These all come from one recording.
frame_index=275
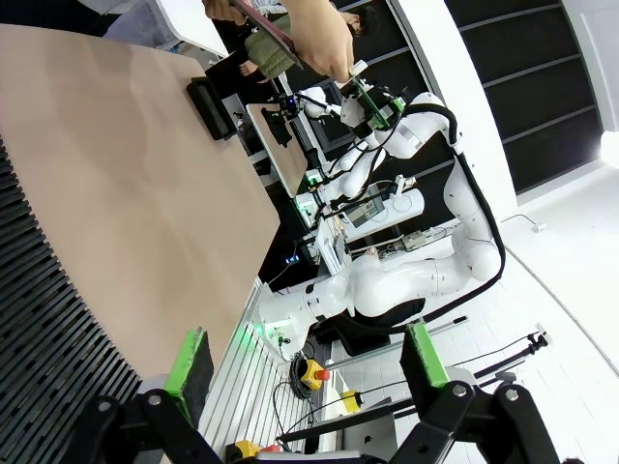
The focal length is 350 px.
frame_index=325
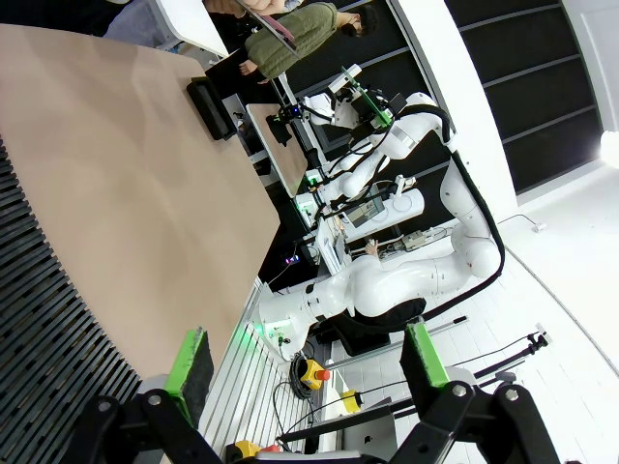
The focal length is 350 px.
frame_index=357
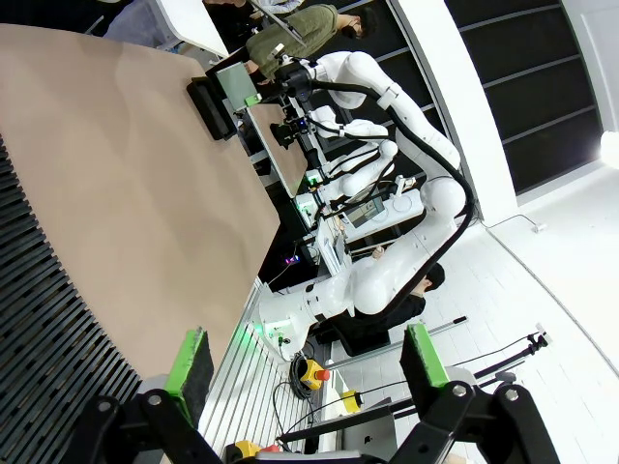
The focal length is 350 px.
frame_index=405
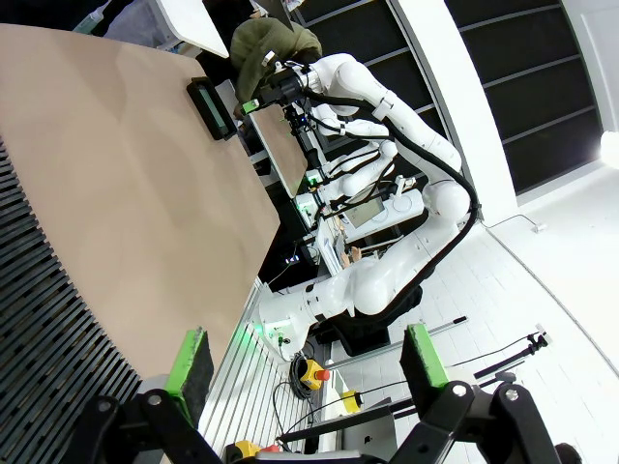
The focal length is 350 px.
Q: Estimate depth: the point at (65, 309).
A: Its depth is about 27.0 cm.
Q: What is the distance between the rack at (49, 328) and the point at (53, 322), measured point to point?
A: Estimated: 0.8 cm.
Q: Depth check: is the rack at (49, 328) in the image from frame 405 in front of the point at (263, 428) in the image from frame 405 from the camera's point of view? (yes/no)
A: yes
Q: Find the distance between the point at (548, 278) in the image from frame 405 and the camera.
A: 318.7 cm, roughly.
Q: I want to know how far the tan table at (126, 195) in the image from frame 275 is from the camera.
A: The depth is 45.2 cm.
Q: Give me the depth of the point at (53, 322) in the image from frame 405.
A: About 24.7 cm from the camera.
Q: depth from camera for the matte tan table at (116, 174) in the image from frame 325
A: Estimated at 44.4 cm.
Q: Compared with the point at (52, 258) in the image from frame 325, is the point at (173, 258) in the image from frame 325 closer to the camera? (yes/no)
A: no
